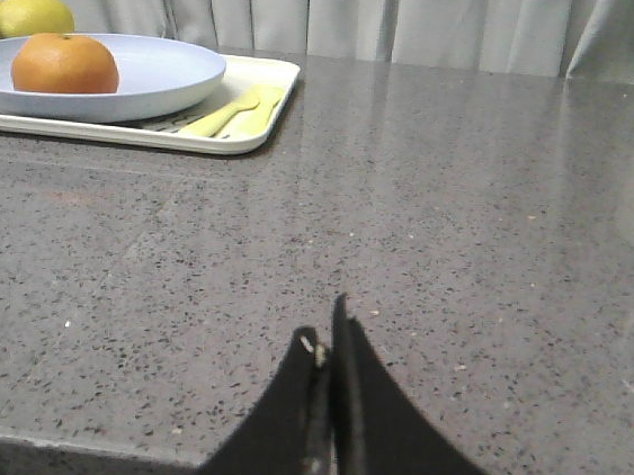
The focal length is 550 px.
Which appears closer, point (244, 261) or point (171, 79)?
point (244, 261)

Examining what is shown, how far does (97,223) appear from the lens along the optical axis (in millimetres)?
303

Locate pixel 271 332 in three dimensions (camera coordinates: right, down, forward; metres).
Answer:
(-0.019, 0.041, 0.239)

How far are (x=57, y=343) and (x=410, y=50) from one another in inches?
23.28

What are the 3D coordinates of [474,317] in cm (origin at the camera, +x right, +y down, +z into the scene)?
(7.3, 3.7, 25.8)

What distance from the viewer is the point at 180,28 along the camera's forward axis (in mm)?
732

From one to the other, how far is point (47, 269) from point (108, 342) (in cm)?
6.4

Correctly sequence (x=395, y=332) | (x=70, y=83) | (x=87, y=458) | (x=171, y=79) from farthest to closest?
1. (x=171, y=79)
2. (x=70, y=83)
3. (x=395, y=332)
4. (x=87, y=458)

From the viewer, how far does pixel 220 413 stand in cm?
20.0

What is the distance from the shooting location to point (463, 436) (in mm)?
199

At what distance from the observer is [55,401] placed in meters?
0.20

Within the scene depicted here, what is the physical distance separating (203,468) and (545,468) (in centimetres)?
15.8

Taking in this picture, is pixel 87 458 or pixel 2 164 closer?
pixel 87 458

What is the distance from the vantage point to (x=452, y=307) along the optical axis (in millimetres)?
263

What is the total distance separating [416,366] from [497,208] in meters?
0.17

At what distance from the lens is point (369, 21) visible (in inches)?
27.32

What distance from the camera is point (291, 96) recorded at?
0.56 metres

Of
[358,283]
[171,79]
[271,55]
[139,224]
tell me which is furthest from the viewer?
[271,55]

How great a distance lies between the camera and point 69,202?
12.66 inches

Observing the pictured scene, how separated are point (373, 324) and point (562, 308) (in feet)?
0.31

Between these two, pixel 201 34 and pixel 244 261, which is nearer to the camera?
pixel 244 261

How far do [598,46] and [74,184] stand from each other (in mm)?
628

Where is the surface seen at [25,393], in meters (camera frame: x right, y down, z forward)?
(-0.104, 0.055, 0.202)
